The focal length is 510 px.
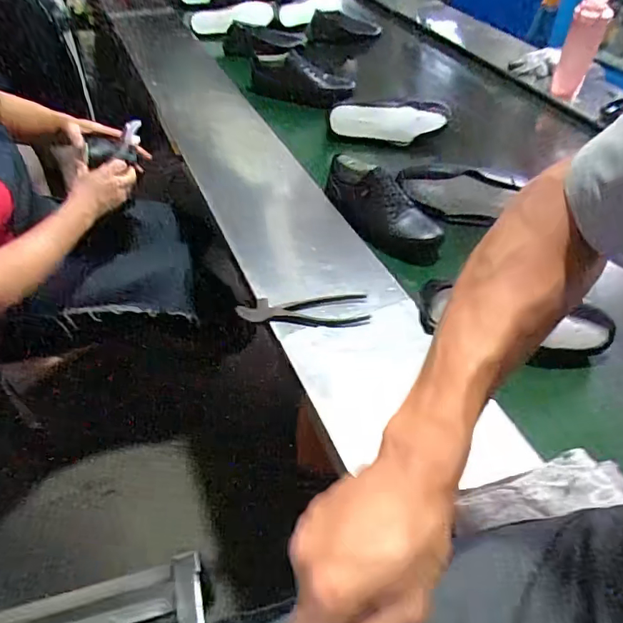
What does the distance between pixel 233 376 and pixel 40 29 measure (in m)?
1.316

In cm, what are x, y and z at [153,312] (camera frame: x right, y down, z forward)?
(-34.1, 0.2, 109.6)

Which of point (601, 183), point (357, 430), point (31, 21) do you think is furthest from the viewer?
point (31, 21)

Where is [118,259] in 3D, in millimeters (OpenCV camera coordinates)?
(-417, -112, 1104)

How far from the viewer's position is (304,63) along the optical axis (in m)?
1.318

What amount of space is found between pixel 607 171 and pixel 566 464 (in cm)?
35.4

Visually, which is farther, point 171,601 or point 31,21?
point 31,21

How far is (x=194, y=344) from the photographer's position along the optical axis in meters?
1.176

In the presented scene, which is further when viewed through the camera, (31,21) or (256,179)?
(31,21)

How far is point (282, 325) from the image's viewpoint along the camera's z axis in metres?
0.762

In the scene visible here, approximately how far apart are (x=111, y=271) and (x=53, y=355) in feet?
0.710

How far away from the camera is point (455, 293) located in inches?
14.15

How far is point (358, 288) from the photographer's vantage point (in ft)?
2.662

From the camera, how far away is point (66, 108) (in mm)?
2039

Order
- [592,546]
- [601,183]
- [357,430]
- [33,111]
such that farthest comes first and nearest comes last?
[33,111], [357,430], [592,546], [601,183]

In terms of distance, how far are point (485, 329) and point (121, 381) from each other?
1028 mm

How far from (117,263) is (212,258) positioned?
0.787 feet

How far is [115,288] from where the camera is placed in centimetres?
106.9

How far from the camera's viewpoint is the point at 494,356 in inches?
12.70

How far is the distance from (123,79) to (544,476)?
254.1 cm

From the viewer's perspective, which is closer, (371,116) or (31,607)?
(31,607)

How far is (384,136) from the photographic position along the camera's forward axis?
3.971ft

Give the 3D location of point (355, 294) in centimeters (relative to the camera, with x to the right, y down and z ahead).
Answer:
(6.9, -2.6, 80.2)
